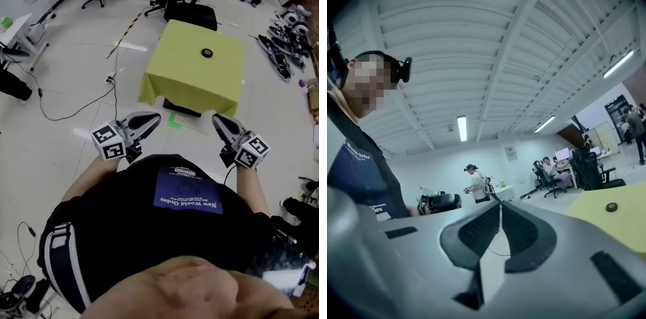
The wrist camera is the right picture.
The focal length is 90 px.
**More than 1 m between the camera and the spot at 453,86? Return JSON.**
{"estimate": true}

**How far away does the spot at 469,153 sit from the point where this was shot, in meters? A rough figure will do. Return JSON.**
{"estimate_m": 3.7}

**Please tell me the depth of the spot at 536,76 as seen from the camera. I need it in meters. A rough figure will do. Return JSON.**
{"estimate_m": 1.5}

